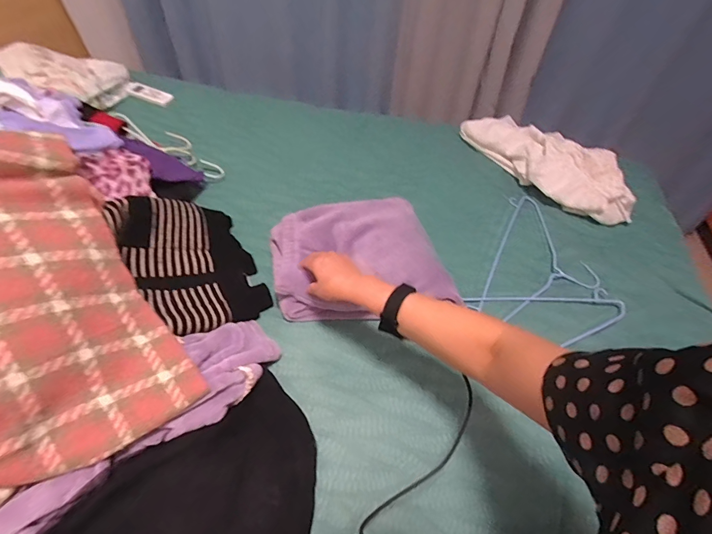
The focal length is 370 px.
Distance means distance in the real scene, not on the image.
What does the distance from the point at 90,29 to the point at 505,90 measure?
67.16 inches

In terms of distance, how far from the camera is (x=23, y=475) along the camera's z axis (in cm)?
40.3

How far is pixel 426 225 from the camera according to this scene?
0.815 metres

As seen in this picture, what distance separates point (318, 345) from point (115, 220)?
15.24 inches

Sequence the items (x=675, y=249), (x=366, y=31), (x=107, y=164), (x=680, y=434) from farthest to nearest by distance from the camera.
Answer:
(x=366, y=31) > (x=675, y=249) > (x=107, y=164) > (x=680, y=434)

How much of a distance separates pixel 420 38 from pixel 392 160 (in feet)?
2.241

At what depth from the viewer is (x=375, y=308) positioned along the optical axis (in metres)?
0.508

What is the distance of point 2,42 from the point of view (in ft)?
3.592

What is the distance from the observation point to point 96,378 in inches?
18.47

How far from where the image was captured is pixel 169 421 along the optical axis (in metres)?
0.485

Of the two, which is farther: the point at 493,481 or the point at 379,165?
the point at 379,165

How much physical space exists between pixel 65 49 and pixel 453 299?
1563 millimetres

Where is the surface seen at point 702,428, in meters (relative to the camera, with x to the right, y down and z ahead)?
(0.175, 0.082, 0.188)

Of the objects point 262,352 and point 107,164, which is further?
point 107,164

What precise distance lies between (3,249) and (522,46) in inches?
57.21

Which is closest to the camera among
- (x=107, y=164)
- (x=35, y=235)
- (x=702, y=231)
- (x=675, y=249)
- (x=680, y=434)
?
(x=680, y=434)

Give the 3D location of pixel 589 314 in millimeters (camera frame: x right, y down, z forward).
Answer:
(448, 91, 711)

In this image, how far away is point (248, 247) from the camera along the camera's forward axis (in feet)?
2.597

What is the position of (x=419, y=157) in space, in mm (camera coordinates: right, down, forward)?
(178, -306, 1034)

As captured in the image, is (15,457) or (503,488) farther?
(503,488)

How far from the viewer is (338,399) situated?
1.925ft

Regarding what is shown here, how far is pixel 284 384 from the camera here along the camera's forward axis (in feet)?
1.971

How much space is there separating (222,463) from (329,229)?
432 mm
